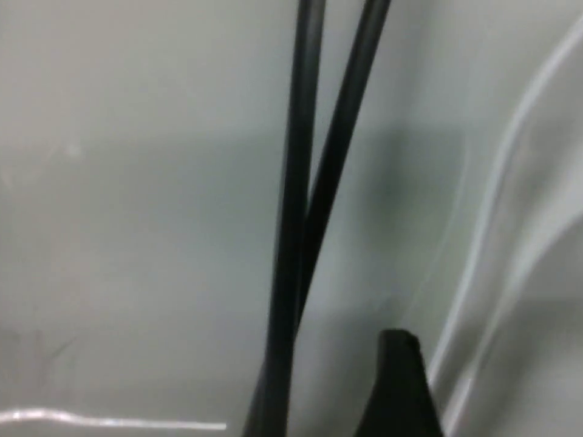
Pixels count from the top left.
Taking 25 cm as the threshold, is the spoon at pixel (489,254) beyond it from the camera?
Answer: No
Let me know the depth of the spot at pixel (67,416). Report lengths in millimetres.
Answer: The depth is 170 mm.
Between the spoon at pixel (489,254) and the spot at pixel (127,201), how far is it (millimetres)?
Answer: approx 98 mm
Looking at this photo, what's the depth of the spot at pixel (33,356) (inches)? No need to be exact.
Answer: 7 in.
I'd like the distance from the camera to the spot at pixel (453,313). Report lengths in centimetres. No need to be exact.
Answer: Approximately 15 cm.
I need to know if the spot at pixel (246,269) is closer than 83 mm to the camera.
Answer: No
